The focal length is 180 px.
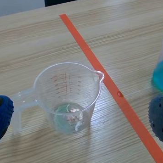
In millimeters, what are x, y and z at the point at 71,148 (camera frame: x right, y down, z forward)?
(-15, 107, 279)

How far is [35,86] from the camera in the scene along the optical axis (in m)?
0.252

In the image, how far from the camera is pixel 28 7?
4.011ft

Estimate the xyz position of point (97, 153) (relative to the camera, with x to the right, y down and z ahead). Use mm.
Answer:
(25, 112, 276)

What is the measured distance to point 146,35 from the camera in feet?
1.561

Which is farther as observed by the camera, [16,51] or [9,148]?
[16,51]

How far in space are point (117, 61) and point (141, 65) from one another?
0.169 feet

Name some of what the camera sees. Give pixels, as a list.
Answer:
- near-empty clear plastic cup (66, 89)

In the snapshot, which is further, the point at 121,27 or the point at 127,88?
the point at 121,27

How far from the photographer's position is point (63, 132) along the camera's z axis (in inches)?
11.63

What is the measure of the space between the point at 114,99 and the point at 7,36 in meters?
0.322

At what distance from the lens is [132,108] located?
0.332 meters

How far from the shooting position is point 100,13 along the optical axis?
54.5 centimetres

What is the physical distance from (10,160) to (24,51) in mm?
257

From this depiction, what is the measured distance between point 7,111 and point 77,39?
15.10 inches

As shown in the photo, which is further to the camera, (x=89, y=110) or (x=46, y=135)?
(x=46, y=135)

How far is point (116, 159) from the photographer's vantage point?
0.271 m

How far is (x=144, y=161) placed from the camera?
27.0cm
